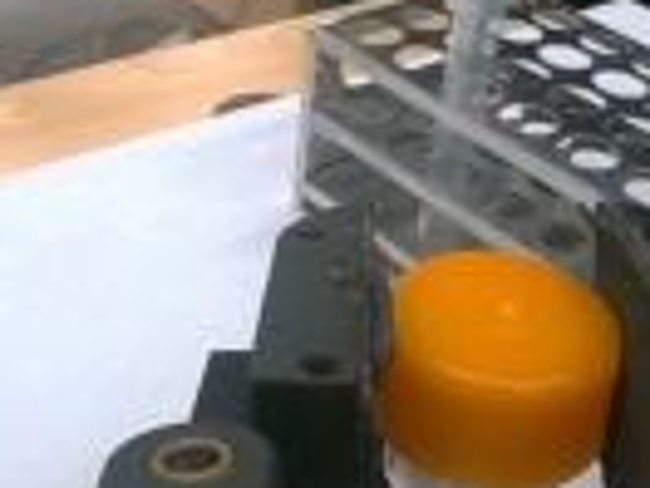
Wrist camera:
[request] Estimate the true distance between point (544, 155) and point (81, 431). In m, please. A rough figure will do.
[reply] 0.15 metres
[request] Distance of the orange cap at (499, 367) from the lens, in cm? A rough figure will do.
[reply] 8 centimetres
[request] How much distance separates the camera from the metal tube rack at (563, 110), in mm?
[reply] 333 millimetres
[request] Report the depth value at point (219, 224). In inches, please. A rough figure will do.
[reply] 16 inches
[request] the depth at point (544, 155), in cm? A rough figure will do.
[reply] 31 centimetres
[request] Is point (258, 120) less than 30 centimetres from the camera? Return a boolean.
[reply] false
